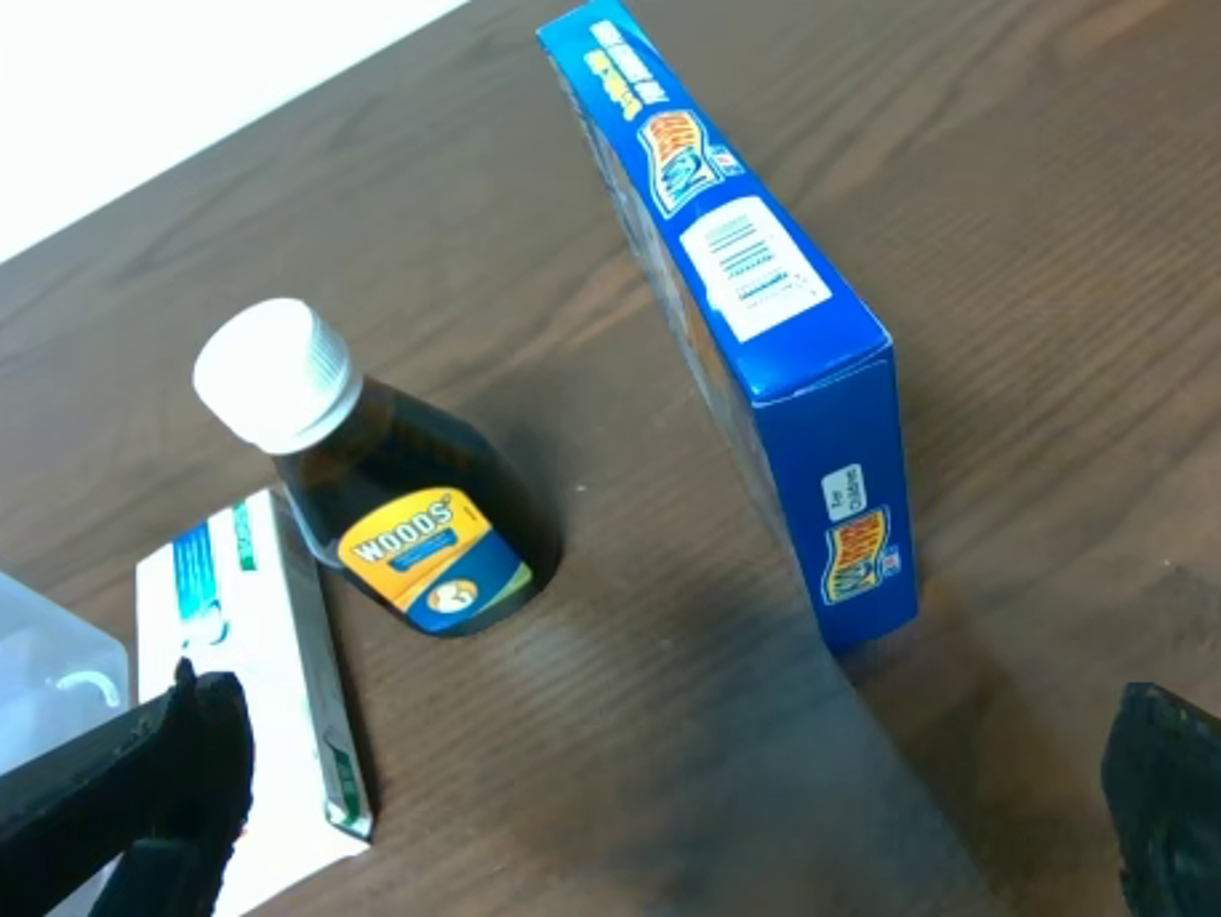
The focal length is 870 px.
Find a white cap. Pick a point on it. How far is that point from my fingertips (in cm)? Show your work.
Where the fingertips would meet: pixel (675, 751), depth ≈ 9.5 cm
White cap: pixel (278, 379), depth ≈ 18.4 cm
Forward = object depth - fingertip depth = 18.4 - 9.5 = 8.9 cm
Right of the fingertips ≈ -8.5 cm
Down from the fingertips ≈ -4.6 cm
Distance = sqrt(forward^2 + right^2 + down^2) = sqrt(8.9^2 + (-8.5)^2 + (-4.6)^2) = 13.1 cm
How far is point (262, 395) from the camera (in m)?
0.184
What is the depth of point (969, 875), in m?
0.182
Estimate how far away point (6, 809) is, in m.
0.068
